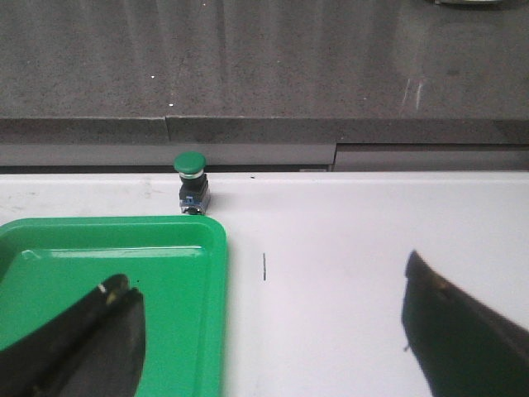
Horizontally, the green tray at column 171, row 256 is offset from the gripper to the left.
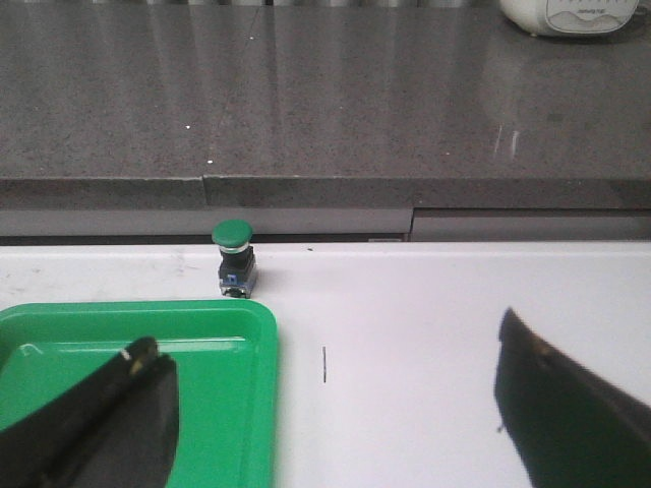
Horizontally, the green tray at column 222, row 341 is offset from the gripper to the left.
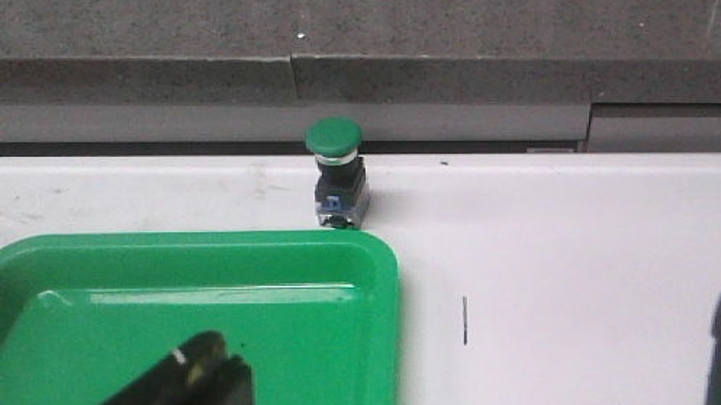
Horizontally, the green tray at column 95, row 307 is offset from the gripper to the left.
